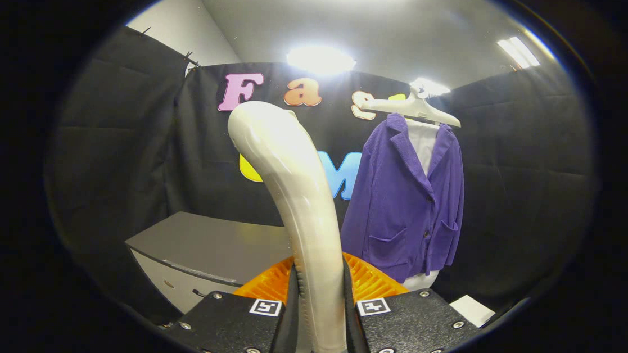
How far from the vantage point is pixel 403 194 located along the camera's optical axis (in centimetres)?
37.7

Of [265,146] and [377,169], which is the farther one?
[377,169]

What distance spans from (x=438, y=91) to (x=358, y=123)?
783mm

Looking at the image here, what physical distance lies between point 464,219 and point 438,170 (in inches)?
25.17

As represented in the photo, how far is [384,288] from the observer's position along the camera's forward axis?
0.079 meters

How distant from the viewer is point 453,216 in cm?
37.6

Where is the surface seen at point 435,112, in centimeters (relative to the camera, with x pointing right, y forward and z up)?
(34.7, 41.7, 21.1)

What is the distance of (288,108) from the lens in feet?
3.158

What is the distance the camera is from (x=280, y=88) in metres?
0.952

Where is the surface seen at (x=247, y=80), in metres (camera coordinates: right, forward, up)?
(-0.405, 0.918, 0.664)

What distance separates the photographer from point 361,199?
1.268 feet

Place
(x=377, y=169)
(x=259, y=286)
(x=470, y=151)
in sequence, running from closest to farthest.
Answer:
1. (x=259, y=286)
2. (x=377, y=169)
3. (x=470, y=151)

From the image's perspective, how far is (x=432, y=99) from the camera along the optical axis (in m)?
1.057

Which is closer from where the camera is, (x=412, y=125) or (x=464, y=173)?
(x=412, y=125)

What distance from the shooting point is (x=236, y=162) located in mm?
936

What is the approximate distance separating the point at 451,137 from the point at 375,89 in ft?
2.534

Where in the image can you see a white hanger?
(413, 109)

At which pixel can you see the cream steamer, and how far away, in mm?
[298, 202], 106 mm
